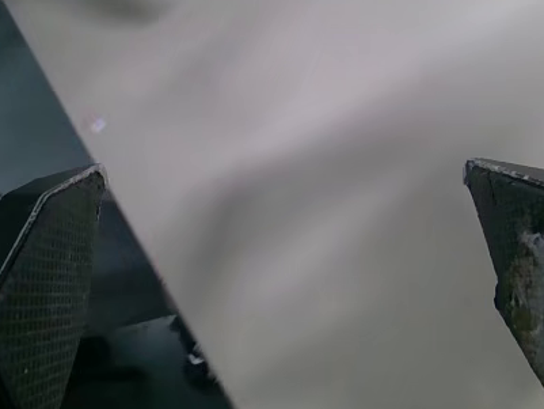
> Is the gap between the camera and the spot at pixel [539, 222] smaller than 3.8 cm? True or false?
False
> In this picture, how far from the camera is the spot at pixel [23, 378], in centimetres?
7
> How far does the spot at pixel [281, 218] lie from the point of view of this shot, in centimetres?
18
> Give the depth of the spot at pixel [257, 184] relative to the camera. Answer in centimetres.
18
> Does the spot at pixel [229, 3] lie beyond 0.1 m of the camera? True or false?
True
